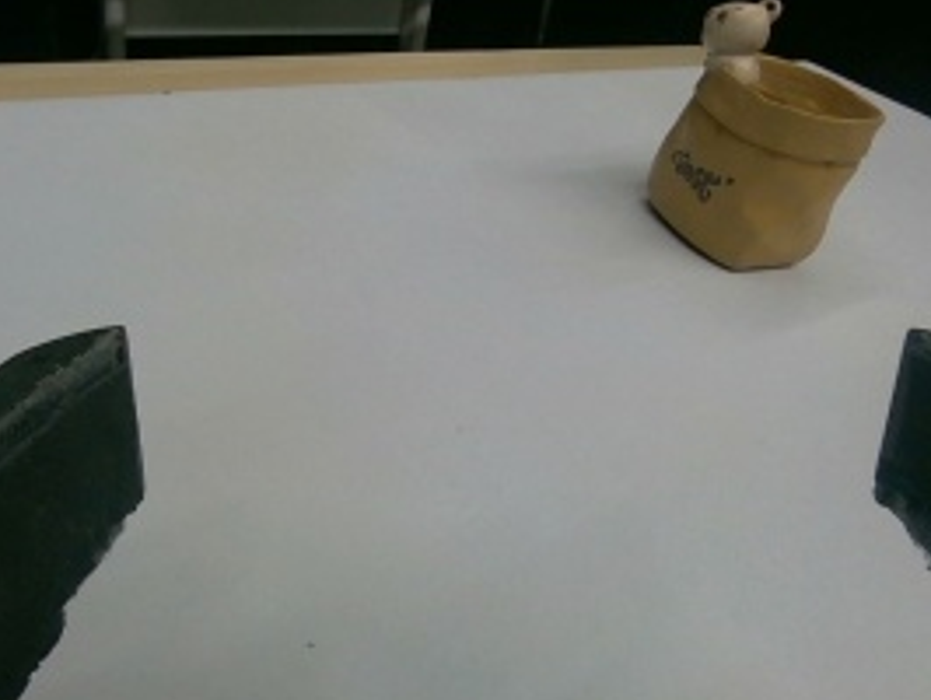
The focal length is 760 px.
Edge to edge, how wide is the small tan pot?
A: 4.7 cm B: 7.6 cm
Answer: B
